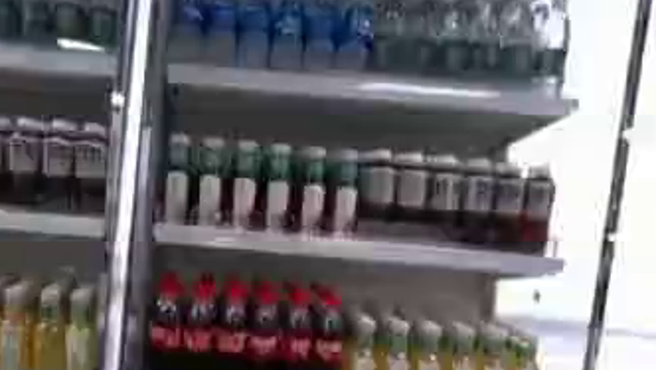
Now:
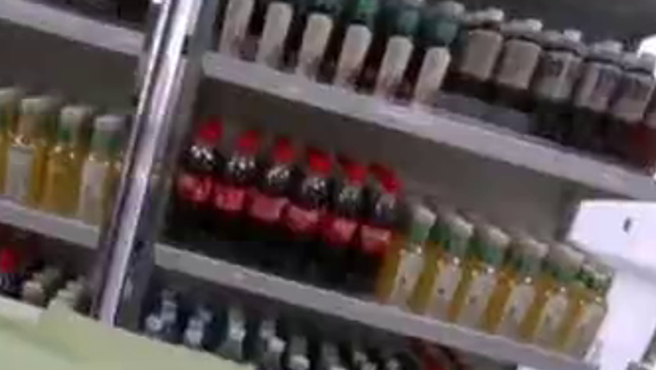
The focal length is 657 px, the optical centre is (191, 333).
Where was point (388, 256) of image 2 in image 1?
[343, 363]
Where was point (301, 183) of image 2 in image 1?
[256, 315]
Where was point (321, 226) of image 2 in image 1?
[280, 349]
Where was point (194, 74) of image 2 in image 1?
[148, 243]
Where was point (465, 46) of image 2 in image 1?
[366, 182]
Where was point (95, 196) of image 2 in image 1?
[81, 360]
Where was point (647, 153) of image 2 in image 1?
[533, 239]
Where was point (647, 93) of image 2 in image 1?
[519, 193]
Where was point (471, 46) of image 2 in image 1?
[371, 181]
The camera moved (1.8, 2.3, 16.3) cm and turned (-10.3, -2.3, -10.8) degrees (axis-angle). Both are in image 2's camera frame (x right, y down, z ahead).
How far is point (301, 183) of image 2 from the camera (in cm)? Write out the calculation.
Match in image 1: (256, 315)
Lens distortion: small
Corrected for the turn = (256, 315) rotated by (10.3, 2.3, 10.8) degrees = (298, 211)
Shift in y = 211 - 183 = 28 px
Pixels from centre = 211 - 333 = -122 px
Depth = (focal length * move down - pixels from centre * move ahead) / shift = (657 * 2.3 - (-122) * 16.3) / 28 = (1511.1 - (-1988.6)) / 28 = 3499.7 / 28 = 125.0 cm
